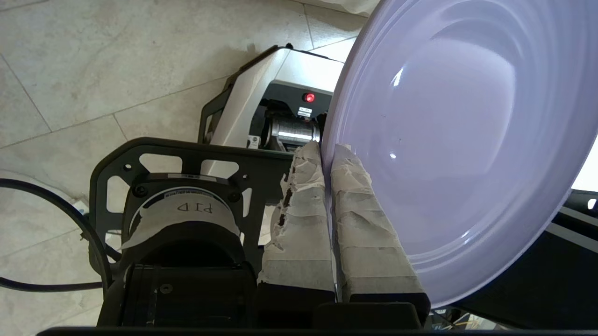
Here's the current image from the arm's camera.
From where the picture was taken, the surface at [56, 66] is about 0.857 m away.
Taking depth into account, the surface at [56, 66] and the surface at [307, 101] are 0.726 m apart.
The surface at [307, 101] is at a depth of 0.890 m.
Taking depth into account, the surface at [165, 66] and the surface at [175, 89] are 0.073 m apart.
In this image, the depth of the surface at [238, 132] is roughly 0.870 m.
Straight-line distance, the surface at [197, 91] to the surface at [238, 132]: 0.258 m.
